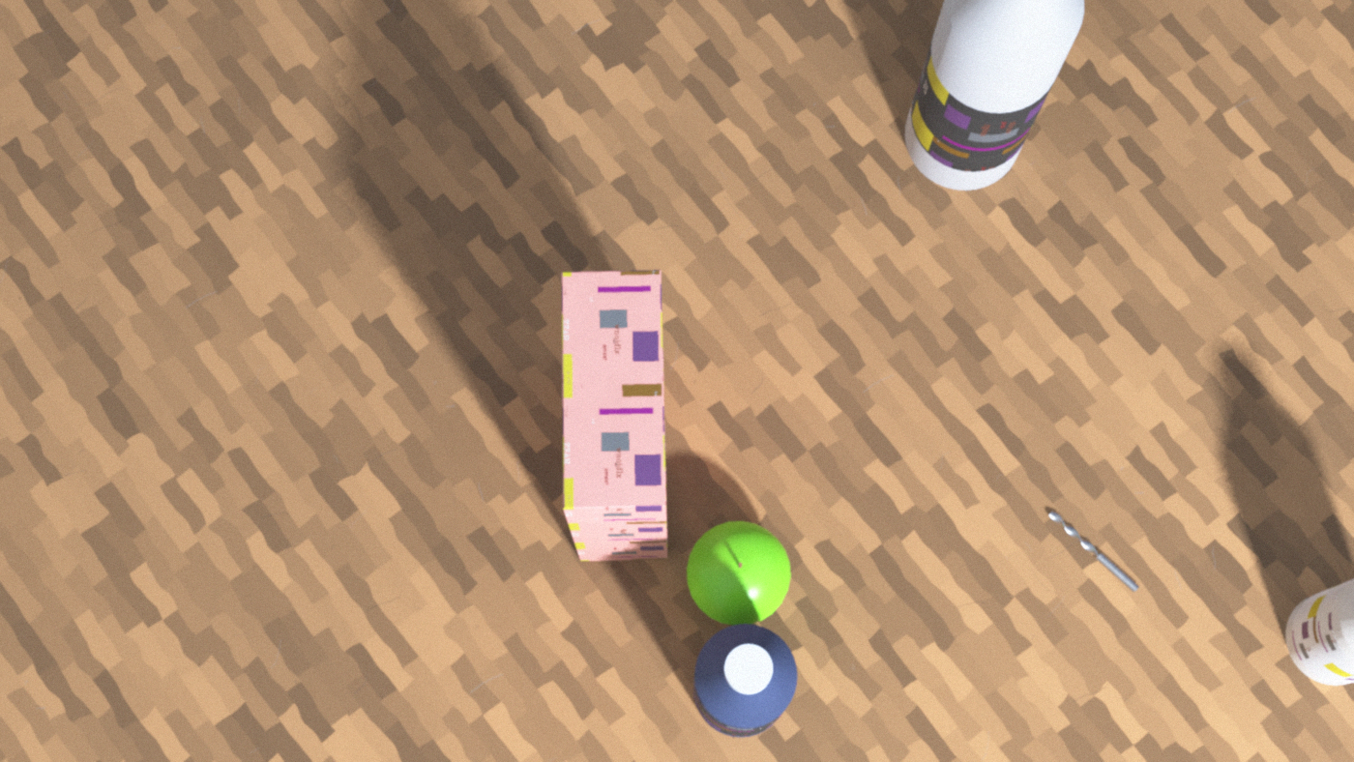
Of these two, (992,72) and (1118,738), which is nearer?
(992,72)

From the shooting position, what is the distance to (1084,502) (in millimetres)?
1379

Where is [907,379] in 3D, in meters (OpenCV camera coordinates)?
(0.170, -0.001, 1.401)

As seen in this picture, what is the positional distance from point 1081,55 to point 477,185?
47.3 centimetres

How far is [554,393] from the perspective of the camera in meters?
1.399

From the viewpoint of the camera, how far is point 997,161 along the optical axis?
1.383 m

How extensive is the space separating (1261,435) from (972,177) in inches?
11.14

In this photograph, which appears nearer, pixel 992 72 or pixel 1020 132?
pixel 992 72

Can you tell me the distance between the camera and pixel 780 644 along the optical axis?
4.055 ft

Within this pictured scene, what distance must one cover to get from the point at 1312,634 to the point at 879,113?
493mm

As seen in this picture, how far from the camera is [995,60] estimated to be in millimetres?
1209

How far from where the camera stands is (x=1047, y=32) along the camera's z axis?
1.194 metres

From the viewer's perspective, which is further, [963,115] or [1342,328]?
[1342,328]

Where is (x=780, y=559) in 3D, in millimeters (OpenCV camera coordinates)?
(71, 123, 1313)

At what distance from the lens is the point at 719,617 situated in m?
1.317

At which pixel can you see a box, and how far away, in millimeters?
[614, 414], 1173 millimeters

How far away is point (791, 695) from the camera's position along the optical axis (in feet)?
4.045

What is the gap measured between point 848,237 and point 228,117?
480 millimetres
